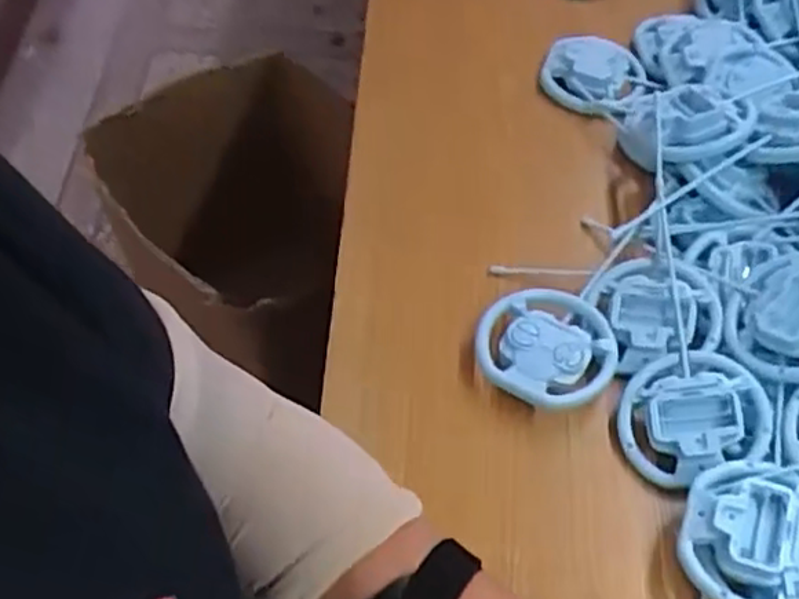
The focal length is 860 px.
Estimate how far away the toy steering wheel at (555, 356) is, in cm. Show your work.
Endpoints: (473, 349), (618, 349)
Real size ~ 10.9 cm
Size in pixels = 618 - 473 = 145 px
Depth = focal length * real size / size in pixels = 860 * 10.9 / 145 = 64.6 cm
